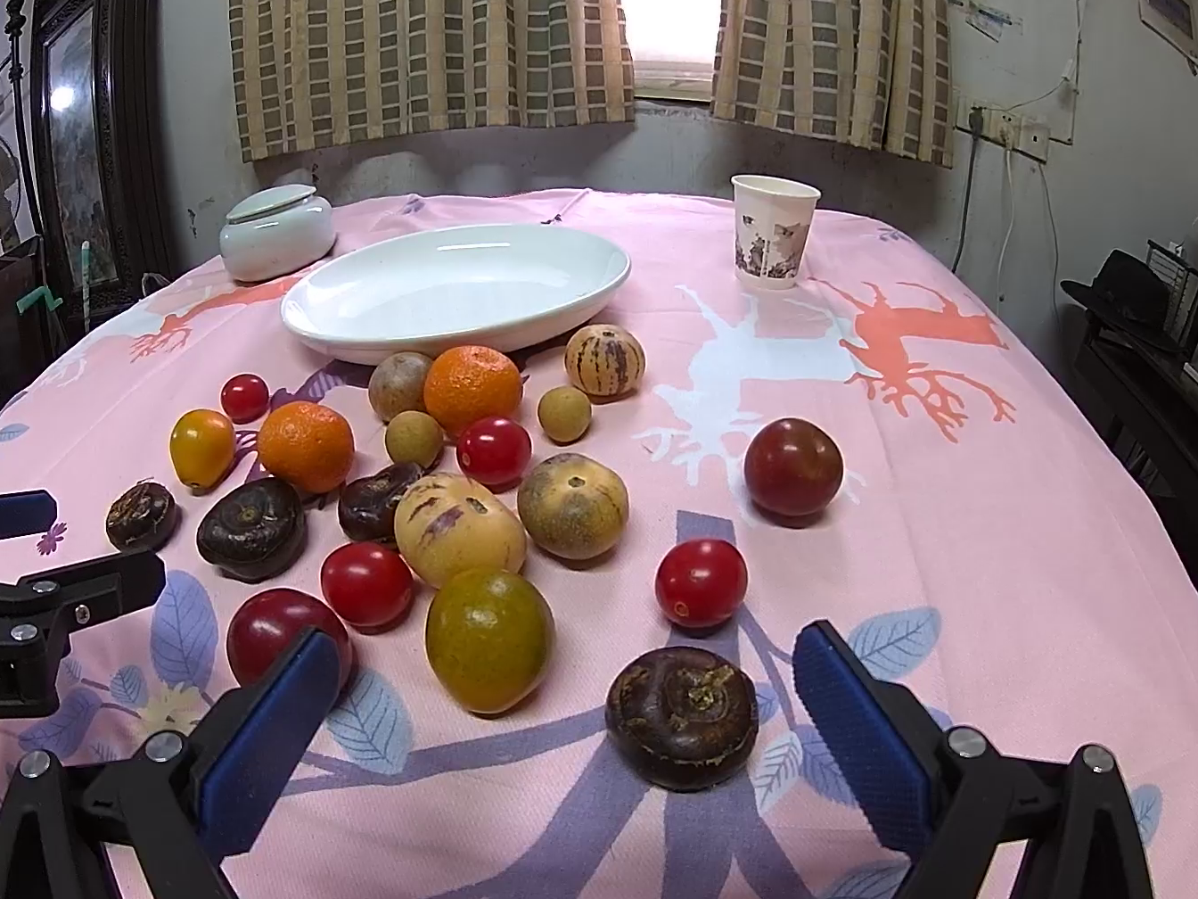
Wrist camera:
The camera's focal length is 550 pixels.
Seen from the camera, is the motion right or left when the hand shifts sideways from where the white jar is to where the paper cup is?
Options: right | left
right
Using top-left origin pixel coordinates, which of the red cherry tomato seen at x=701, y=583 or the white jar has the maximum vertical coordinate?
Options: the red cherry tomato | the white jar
the red cherry tomato
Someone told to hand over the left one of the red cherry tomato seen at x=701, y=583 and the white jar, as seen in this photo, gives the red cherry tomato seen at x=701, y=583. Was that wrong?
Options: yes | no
yes
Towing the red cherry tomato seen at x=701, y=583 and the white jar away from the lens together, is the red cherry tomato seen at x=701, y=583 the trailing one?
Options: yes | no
yes
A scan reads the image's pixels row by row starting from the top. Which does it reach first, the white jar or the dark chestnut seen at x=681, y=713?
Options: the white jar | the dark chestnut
the white jar
